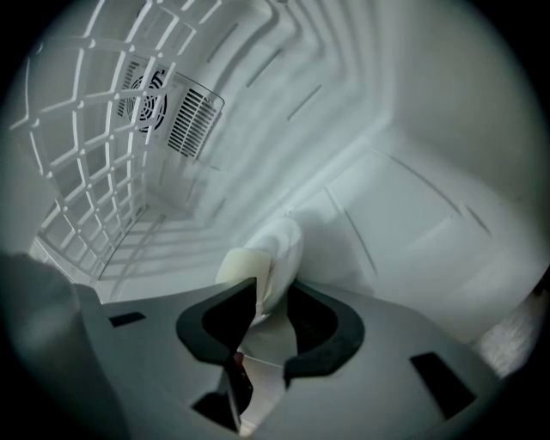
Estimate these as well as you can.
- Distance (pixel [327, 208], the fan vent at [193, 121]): 0.194m
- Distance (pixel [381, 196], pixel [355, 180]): 0.034m
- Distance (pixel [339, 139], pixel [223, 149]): 0.154m
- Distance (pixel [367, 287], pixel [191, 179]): 0.253m
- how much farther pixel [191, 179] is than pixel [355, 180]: 0.075m
